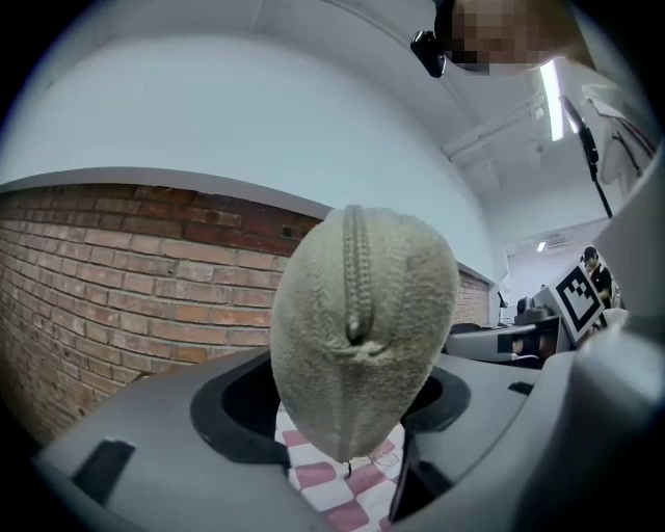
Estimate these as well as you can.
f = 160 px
(1) depth of the case seen at (364, 328)
(Unit: mm)
Solution: 56 millimetres
(2) depth of the spot at pixel (466, 189)
(Unit: mm)
Solution: 1464 millimetres
(3) depth of the spot at pixel (266, 227)
(Unit: mm)
Solution: 486 millimetres
(4) depth of the spot at pixel (454, 223)
(Unit: mm)
Solution: 962 millimetres
(5) depth of the spot at pixel (427, 144)
(Unit: mm)
Solution: 1038 millimetres
(6) depth of the spot at pixel (391, 137)
(Unit: mm)
Solution: 716 millimetres
(7) If I'm looking through this camera, how far away is the spot at pixel (477, 260) (mm)?
Solution: 1192 millimetres
(8) If I drew a straight line from the spot at pixel (266, 227) to the spot at pixel (477, 260), how long would it be (mm)?
Solution: 1766 millimetres
